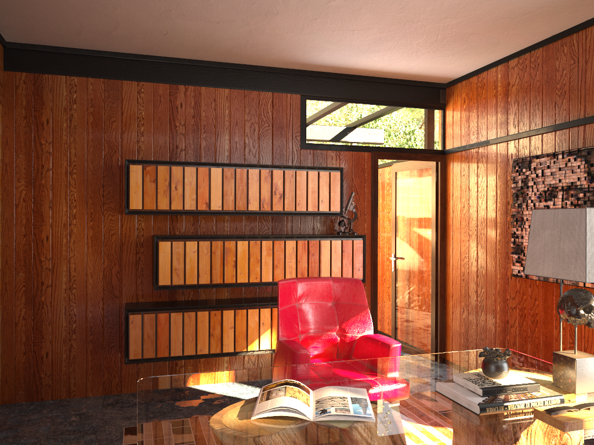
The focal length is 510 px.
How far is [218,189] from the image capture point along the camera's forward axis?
379cm

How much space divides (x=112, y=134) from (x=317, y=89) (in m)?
1.70

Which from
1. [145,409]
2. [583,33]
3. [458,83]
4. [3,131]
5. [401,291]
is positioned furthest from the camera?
[401,291]

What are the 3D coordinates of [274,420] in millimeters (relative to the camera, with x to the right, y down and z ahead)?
(-78, 673, 1742)

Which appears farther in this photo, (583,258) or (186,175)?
(186,175)

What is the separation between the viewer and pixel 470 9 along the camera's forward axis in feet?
10.0

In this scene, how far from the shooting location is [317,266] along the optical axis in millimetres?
4021

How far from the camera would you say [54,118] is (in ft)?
12.3

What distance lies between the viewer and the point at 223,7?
3.04 m

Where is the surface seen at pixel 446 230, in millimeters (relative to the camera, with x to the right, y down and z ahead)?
(1370, 72, 4699)

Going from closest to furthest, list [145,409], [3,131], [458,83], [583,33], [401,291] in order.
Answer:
[145,409] < [583,33] < [3,131] < [458,83] < [401,291]

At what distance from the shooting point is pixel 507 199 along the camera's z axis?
393 cm

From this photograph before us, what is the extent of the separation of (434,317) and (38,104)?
148 inches

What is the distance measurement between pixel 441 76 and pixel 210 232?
239 cm

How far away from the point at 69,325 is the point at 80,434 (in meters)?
0.91

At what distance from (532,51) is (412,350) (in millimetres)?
2893

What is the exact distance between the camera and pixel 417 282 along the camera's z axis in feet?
16.4

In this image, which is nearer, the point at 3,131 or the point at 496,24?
the point at 496,24

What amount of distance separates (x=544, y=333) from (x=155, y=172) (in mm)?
2957

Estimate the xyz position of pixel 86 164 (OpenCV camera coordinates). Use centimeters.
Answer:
(-156, -43, 382)

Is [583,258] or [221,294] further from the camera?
[221,294]

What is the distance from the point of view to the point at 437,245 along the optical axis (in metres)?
4.78

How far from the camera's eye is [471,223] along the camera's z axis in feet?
14.3
